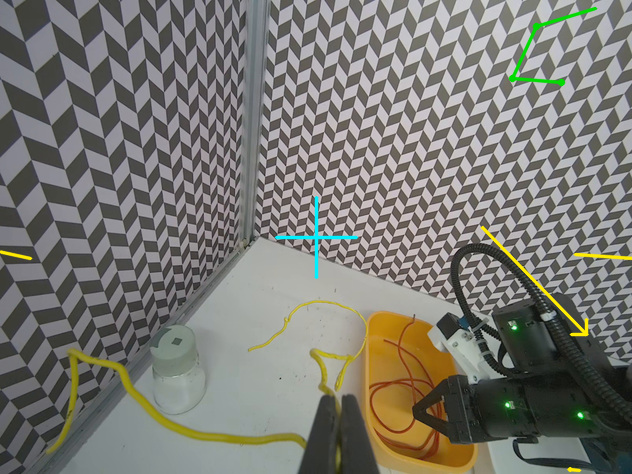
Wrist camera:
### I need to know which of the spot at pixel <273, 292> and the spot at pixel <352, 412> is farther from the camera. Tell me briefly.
Looks like the spot at pixel <273, 292>.

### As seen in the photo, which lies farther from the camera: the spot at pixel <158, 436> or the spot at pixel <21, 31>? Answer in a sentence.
My answer is the spot at pixel <158, 436>.

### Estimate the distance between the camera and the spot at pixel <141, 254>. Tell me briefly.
Somewhere near 44.0 cm.

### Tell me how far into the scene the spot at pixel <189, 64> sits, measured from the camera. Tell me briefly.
Somewhere near 43.9 cm.

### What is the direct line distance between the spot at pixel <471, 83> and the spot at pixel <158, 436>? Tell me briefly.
76.6 cm

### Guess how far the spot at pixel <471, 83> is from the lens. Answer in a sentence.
It's roughly 53.2 cm from the lens.

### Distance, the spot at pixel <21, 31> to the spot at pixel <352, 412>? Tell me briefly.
Estimated: 37.6 cm.

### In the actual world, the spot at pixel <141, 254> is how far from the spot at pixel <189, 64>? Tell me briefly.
Estimated: 28.8 cm.

